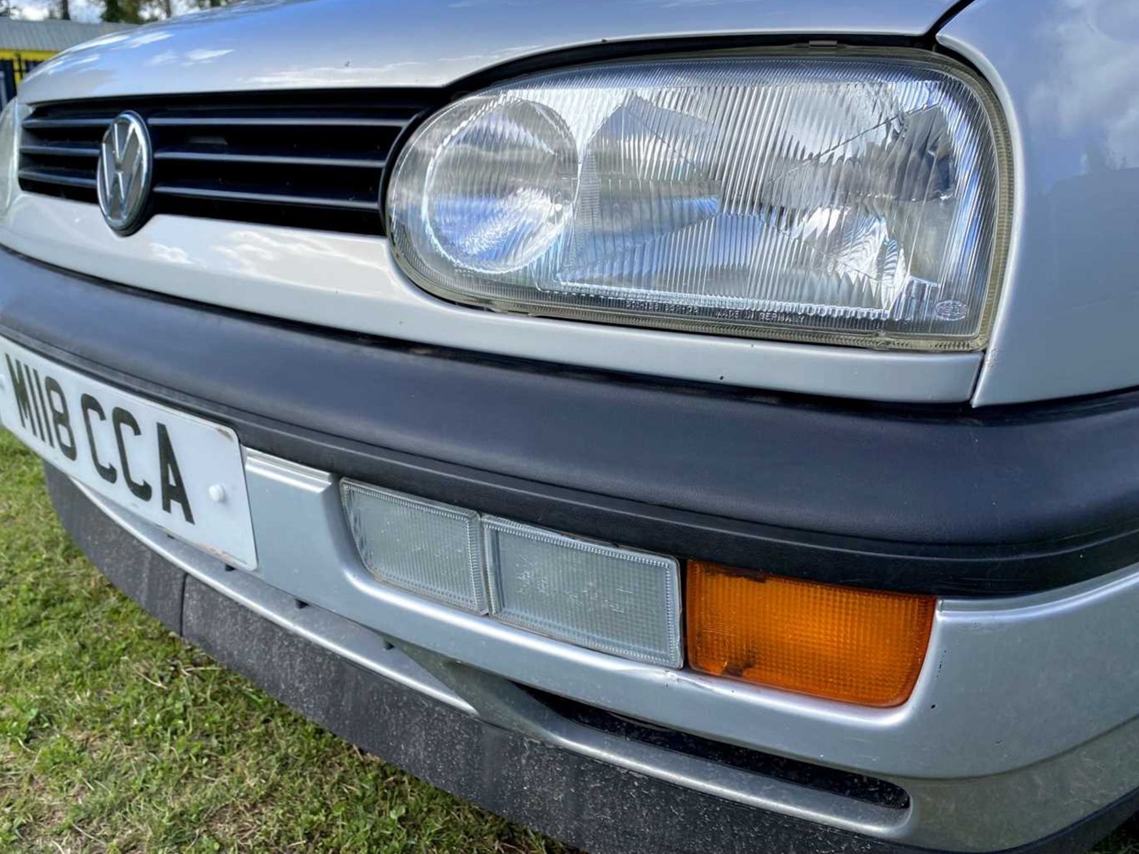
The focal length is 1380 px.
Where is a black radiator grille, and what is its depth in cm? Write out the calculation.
Position in the image: (237, 155)
Opposite edges: (22, 151), (389, 155)
Span in the image = sqrt((389 - 22)^2 + (155 - 151)^2) = 367 px
Real span ≈ 31.7 cm
Distance = focal length * real span / span in the image = 1380 * 31.7 / 367 = 119.2 cm
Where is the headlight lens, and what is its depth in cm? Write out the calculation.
Position in the image: (720, 199)
Opposite edges: (392, 194), (1007, 204)
Span in the image = sqrt((1007 - 392)^2 + (204 - 194)^2) = 615 px
Real span ≈ 42.8 cm
Distance = focal length * real span / span in the image = 1380 * 42.8 / 615 = 96.0 cm
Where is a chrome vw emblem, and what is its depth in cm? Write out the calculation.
Position in the image: (124, 173)
Opposite edges: (121, 233), (128, 113)
Span in the image = sqrt((128 - 121)^2 + (233 - 113)^2) = 120 px
Real span ≈ 11.4 cm
Distance = focal length * real span / span in the image = 1380 * 11.4 / 120 = 131.1 cm
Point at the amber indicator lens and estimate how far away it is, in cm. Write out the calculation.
Position in the image: (807, 633)
Opposite edges: (689, 614), (926, 654)
Span in the image = sqrt((926 - 689)^2 + (654 - 614)^2) = 240 px
Real span ≈ 16.0 cm
Distance = focal length * real span / span in the image = 1380 * 16.0 / 240 = 92.0 cm
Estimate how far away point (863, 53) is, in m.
0.925
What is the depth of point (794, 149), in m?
0.945
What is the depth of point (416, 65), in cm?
107.0
